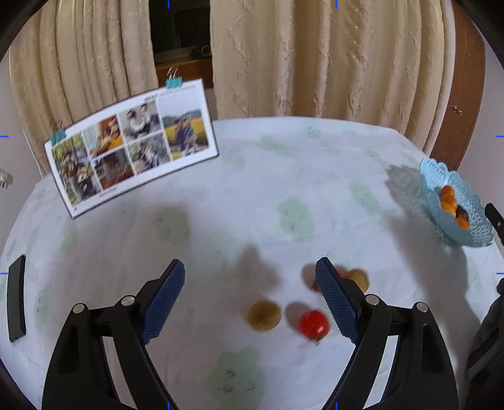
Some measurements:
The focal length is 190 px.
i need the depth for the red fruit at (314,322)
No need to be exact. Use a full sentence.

Looking through the camera, the red fruit at (314,322) is about 13 cm away.

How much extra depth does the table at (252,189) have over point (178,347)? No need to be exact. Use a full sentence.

The table at (252,189) is farther from the camera than point (178,347) by 14 cm.

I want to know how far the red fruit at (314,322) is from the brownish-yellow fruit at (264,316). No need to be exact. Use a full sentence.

The distance separating the red fruit at (314,322) and the brownish-yellow fruit at (264,316) is roughly 4 cm.

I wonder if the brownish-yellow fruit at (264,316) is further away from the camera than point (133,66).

no

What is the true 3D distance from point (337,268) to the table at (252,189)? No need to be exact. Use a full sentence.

The distance separating point (337,268) and the table at (252,189) is roughly 15 cm.

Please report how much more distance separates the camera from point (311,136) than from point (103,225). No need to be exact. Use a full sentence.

Subtracting the depth of point (103,225) from that of point (311,136) gives 16 cm.

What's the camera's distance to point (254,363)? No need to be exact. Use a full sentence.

In this image, the depth of point (254,363) is roughly 12 cm.

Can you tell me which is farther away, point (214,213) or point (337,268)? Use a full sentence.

Checking point (214,213) against point (337,268), the farther from the camera turns out to be point (214,213).

